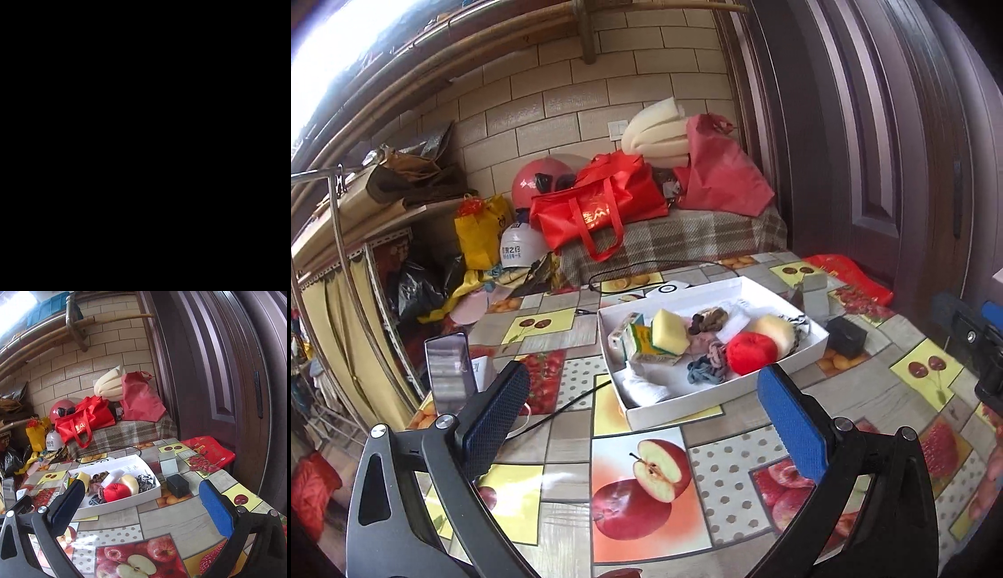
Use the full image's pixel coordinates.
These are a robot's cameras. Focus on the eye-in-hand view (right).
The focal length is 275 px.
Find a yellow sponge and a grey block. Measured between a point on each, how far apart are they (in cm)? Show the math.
Yellow sponge: pixel (669, 331), depth ≈ 34.2 cm
Grey block: pixel (814, 294), depth ≈ 42.1 cm
Gap in the image plane ≈ 27.5 cm
Depth gap = 42.1 - 34.2 = 7.9 cm
Distance = √(gap in the image plane² + depth gap²) = √(27.5² + 7.9²) = 28.6 cm
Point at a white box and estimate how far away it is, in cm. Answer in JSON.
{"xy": [674, 412], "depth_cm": 28.4}
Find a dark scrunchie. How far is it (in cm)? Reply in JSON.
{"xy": [709, 319], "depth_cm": 35.9}
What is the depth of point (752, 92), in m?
0.73
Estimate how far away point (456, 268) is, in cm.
83.1
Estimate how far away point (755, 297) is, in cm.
50.2
